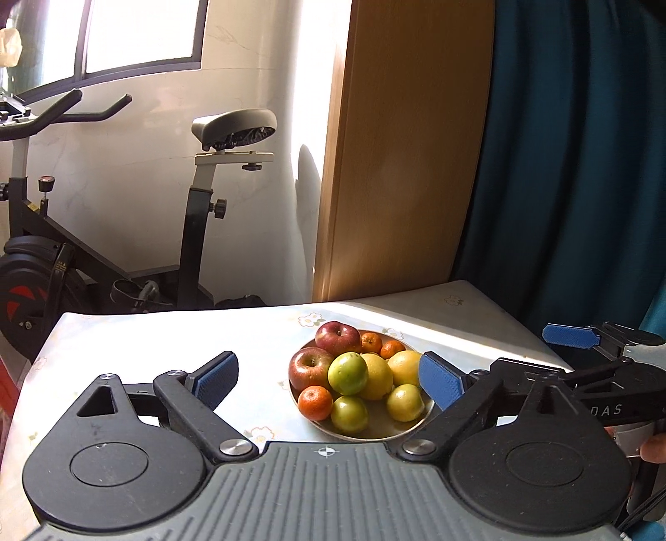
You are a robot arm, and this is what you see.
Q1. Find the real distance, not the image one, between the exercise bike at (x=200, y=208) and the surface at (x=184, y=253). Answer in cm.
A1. 13.2 centimetres

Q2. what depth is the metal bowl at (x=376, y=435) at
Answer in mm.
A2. 320 millimetres

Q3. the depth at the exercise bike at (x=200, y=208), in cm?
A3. 72.1 centimetres

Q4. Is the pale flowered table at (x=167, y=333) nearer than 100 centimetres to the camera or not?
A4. Yes

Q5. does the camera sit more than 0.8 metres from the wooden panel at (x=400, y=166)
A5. No

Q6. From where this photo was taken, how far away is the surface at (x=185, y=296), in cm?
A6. 81.4 centimetres

